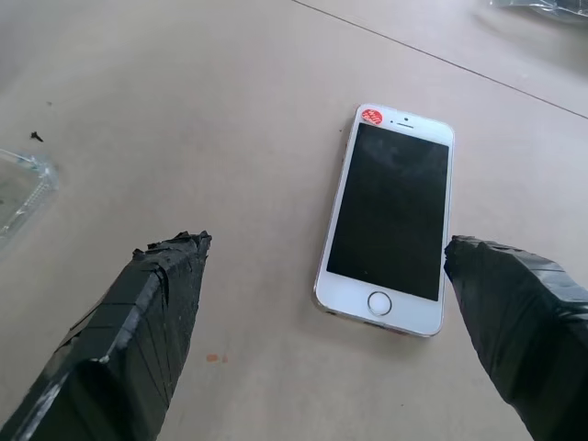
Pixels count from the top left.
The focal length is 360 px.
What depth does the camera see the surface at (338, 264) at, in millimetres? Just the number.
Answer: 158
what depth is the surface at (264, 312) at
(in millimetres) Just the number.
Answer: 148
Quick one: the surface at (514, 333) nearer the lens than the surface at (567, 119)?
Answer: Yes.
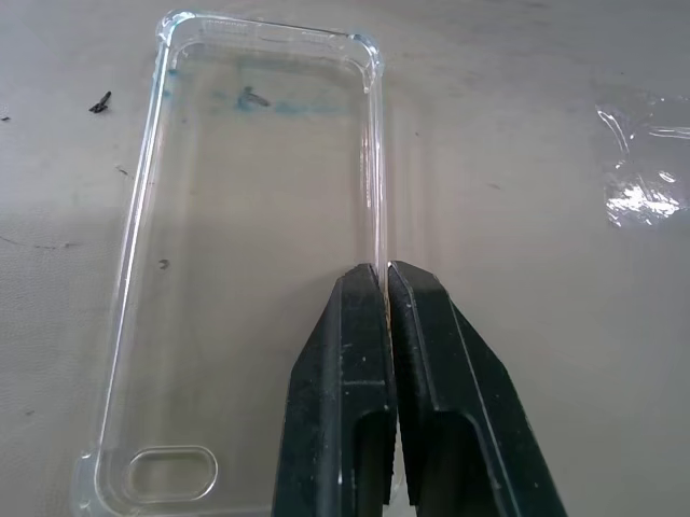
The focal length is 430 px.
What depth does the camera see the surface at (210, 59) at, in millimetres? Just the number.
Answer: 114
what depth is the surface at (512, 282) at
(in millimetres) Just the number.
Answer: 111
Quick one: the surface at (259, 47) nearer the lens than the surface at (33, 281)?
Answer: No.
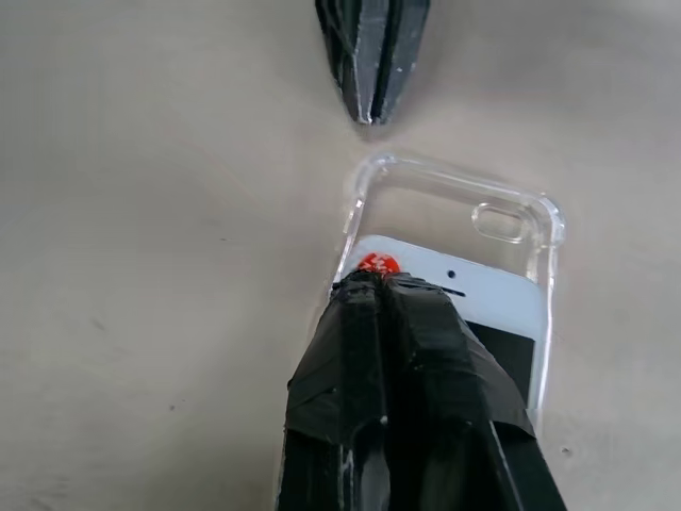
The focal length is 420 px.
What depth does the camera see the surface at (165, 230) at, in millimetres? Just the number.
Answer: 97
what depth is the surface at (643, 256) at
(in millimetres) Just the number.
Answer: 112
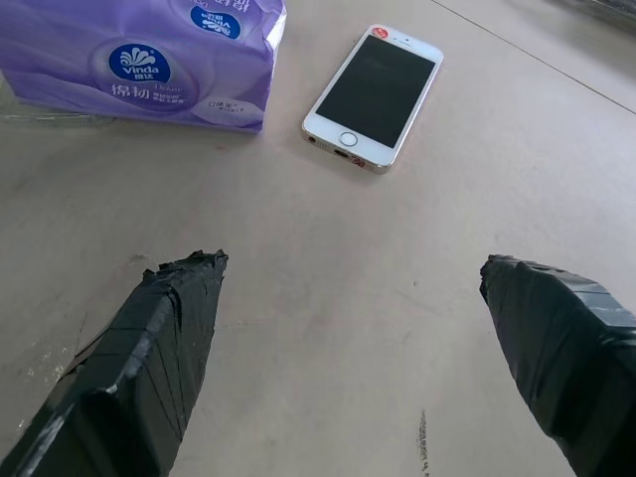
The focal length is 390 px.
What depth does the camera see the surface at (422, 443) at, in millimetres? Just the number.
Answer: 152
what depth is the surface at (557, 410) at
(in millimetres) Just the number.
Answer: 69
